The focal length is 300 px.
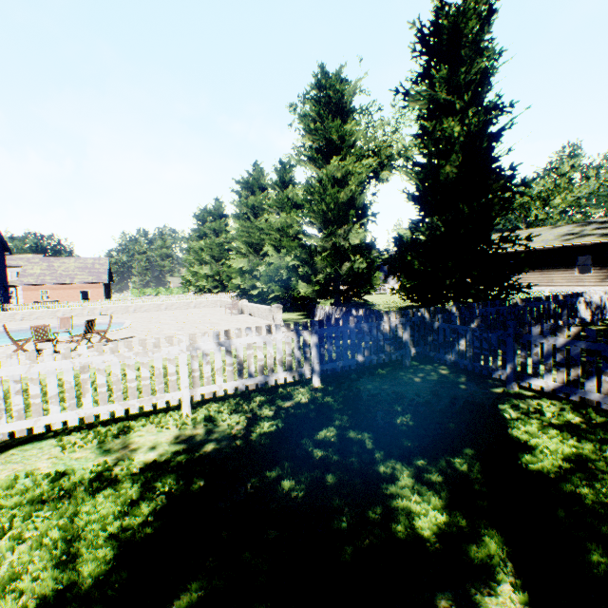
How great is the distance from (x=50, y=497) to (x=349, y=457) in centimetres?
347

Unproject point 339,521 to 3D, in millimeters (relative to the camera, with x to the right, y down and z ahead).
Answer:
(334, 2036, 2852)

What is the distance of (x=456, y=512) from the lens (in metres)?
2.90

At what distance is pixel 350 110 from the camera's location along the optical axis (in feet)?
52.9

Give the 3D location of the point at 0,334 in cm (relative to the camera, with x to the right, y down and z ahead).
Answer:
(-1899, 193, 1902)

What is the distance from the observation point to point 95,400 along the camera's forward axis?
6160mm

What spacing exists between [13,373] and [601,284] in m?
32.2

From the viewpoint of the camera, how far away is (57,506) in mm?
3234

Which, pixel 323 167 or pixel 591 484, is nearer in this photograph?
pixel 591 484

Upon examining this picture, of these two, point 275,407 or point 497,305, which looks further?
point 497,305

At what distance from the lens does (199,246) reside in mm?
43500

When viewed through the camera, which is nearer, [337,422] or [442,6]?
[337,422]

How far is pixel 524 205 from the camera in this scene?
174ft

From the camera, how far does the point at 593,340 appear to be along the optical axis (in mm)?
4789

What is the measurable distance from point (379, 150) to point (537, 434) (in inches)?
1265

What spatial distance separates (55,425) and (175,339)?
8313 millimetres

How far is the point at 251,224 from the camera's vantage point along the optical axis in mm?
24078

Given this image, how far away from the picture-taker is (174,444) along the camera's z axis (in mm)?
4465

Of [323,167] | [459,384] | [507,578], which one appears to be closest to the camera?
[507,578]

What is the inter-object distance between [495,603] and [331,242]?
15.8 m

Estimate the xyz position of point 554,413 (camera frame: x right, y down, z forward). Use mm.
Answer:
(4066, 1782, 4938)

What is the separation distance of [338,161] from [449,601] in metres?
17.8

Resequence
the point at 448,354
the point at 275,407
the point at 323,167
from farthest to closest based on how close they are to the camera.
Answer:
the point at 323,167 → the point at 448,354 → the point at 275,407
